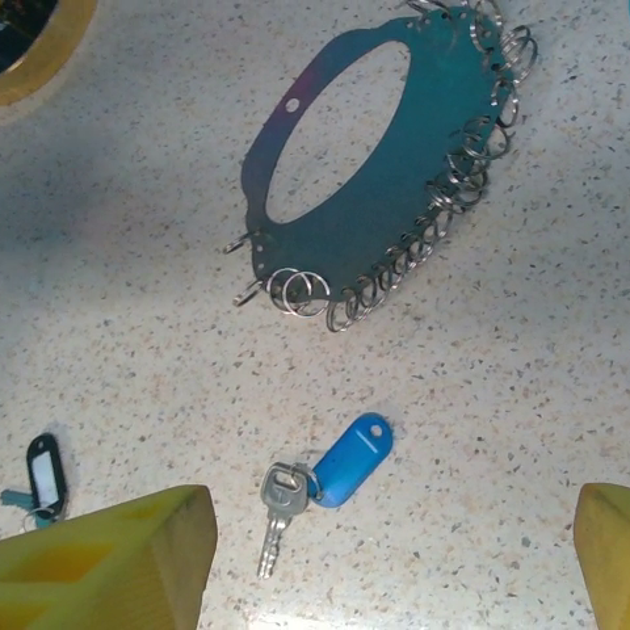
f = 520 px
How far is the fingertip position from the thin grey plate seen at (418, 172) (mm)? 189 mm.
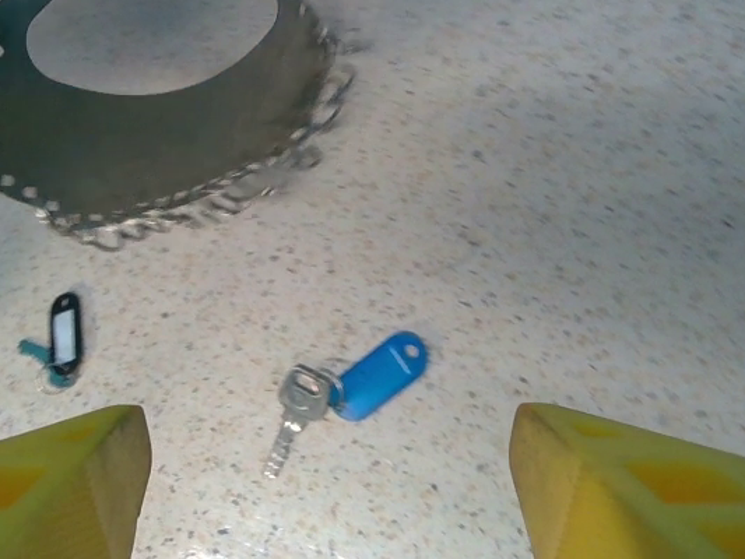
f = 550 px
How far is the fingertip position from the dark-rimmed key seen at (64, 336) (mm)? 269 mm.
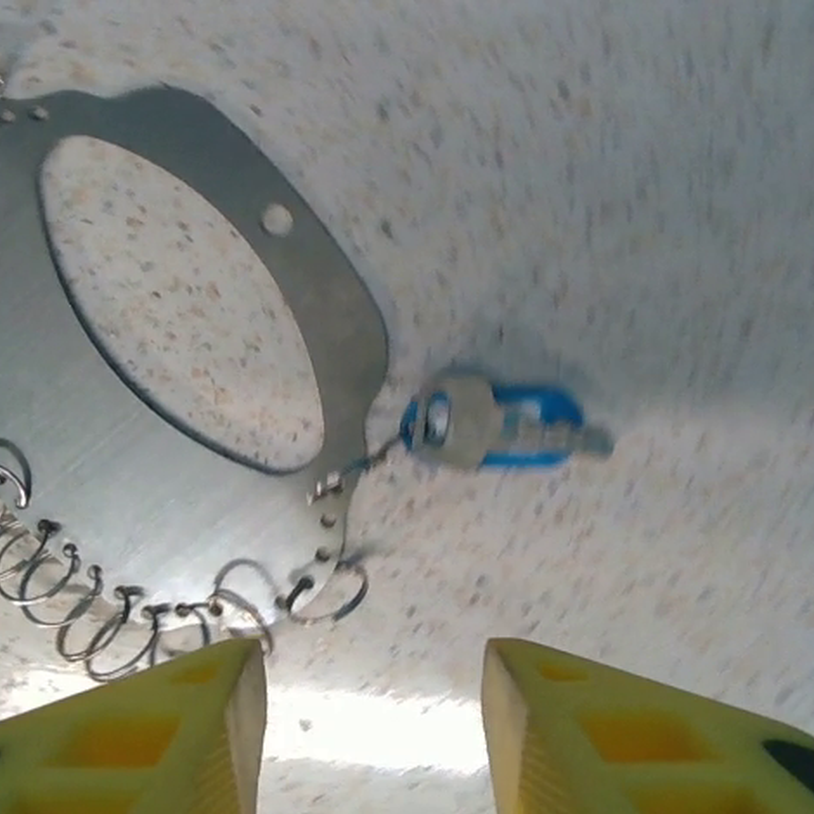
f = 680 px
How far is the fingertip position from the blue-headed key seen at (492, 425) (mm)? 102 mm.
